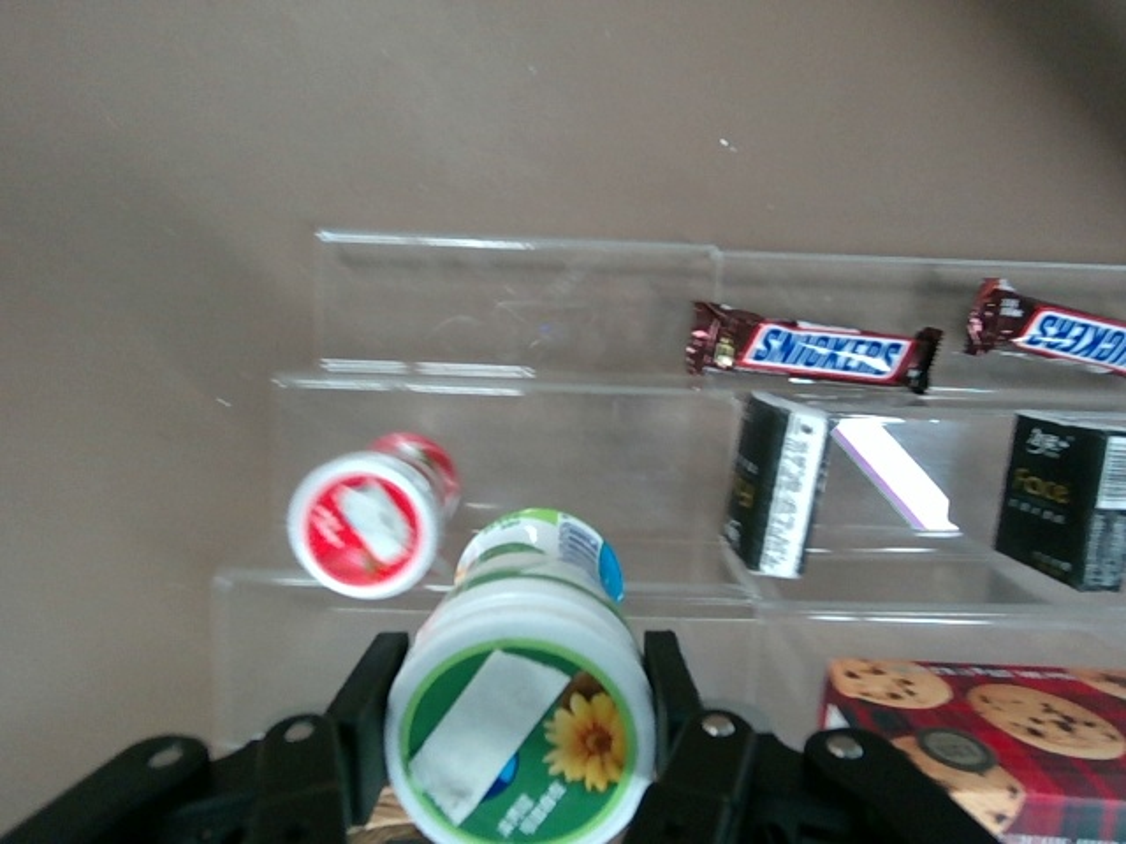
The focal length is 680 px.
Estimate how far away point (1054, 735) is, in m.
0.244
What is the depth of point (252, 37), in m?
0.395
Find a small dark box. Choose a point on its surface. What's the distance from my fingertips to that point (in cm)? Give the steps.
Where the fingertips would meet: at (528, 655), depth ≈ 15.5 cm
Small dark box: at (1061, 523), depth ≈ 31.1 cm
Forward = object depth - fingertip depth = 31.1 - 15.5 = 15.6 cm
Right of the fingertips ≈ 23.7 cm
Down from the fingertips ≈ -0.7 cm
Total distance = √(forward² + right² + down²) = √(15.6² + 23.7² + (-0.7)²) = 28.4 cm
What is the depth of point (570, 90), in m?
0.405
